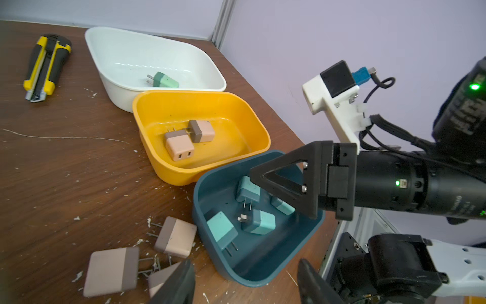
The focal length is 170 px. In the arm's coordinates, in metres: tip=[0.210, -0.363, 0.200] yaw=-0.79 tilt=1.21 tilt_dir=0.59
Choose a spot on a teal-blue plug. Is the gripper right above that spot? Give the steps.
Teal-blue plug: pixel (259, 222)
Spot straight below the gripper: (180, 293)
Offset right in the picture ≈ 0.095 m
Offset up in the picture ≈ 0.089 m
Picture right, in the arm's axes = (cos(yaw), sin(yaw)) = (cos(-0.79), sin(-0.79)) = (0.704, -0.710)
Picture up, in the arm's axes = (-sin(yaw), cos(yaw)) = (0.710, 0.704)
Move = offset right × picture right + offset up × picture up = 0.095 × (0.704, -0.710) + 0.089 × (0.710, 0.704) = (0.130, -0.005) m
Target = tip + move = (0.210, -0.363) + (0.130, -0.005) = (0.340, -0.368) m
Length of the move = √(0.130² + (-0.005)²) = 0.130 m
Lined up (within 0.02 m)? 0.130 ≥ 0.02, so no
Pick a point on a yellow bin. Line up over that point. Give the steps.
Yellow bin: pixel (164, 110)
Spot straight below the gripper: (180, 293)
Offset right in the picture ≈ -0.098 m
Offset up in the picture ≈ 0.266 m
Picture right, in the arm's axes = (cos(yaw), sin(yaw)) = (cos(-0.79), sin(-0.79)) = (0.704, -0.710)
Picture up, in the arm's axes = (-sin(yaw), cos(yaw)) = (0.710, 0.704)
Move = offset right × picture right + offset up × picture up = -0.098 × (0.704, -0.710) + 0.266 × (0.710, 0.704) = (0.120, 0.257) m
Target = tip + move = (0.210, -0.363) + (0.120, 0.257) = (0.330, -0.106) m
Length of the move = √(0.120² + 0.257²) = 0.284 m
Already lined up (within 0.02 m)? 0.284 ≥ 0.02, so no
